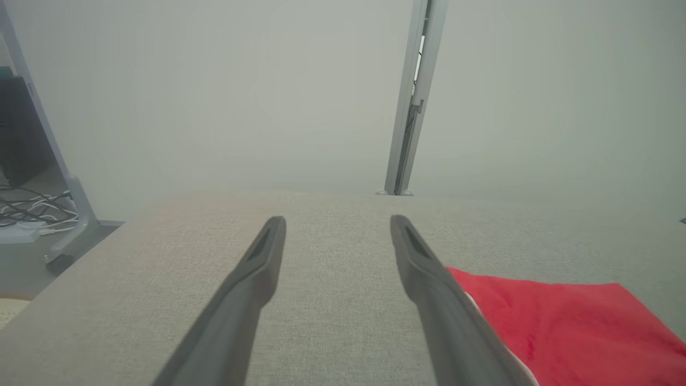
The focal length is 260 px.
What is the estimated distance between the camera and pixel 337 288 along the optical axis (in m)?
0.272

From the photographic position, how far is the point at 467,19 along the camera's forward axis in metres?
0.572

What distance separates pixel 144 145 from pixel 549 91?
107.3cm

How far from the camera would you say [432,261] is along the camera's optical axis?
78 millimetres

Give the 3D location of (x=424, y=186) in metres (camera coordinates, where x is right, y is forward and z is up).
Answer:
(0.242, 0.774, 0.003)

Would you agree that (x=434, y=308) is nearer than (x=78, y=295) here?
Yes

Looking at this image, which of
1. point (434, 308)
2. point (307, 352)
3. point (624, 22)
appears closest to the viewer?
point (434, 308)

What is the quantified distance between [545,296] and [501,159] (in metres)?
0.581

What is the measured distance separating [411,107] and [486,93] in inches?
7.26

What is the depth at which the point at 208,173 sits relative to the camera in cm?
76.6

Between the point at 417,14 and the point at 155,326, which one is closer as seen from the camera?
the point at 155,326

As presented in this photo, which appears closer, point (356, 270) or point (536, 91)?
point (356, 270)

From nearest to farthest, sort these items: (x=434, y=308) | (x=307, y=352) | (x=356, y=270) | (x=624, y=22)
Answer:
1. (x=434, y=308)
2. (x=307, y=352)
3. (x=356, y=270)
4. (x=624, y=22)

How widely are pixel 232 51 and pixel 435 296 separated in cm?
70.3

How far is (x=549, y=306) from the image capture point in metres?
0.218

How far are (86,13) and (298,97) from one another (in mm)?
527

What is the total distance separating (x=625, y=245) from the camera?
37.0cm

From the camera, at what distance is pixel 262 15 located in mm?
575

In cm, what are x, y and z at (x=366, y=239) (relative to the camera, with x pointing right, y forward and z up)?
(3.3, 35.0, -7.0)

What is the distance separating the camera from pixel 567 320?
0.209 m

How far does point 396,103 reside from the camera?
65.6 centimetres

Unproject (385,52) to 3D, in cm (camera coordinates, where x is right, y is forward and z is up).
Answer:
(10.0, 60.2, 31.1)

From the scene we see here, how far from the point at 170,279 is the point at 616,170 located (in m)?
1.058
